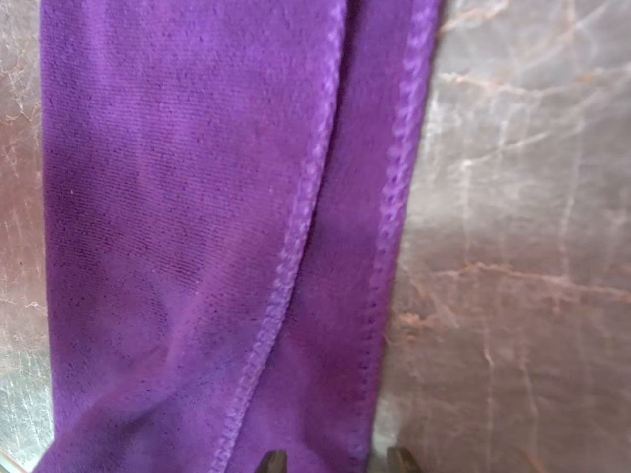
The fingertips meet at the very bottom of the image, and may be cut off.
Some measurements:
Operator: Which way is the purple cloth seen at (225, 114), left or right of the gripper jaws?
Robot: Left for the purple cloth seen at (225, 114).
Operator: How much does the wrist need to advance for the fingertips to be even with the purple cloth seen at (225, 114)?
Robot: Roughly 5.2 cm.
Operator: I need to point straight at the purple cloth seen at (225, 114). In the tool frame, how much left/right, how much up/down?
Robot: The gripper should go 3.5 cm to the left and 8.6 cm up.
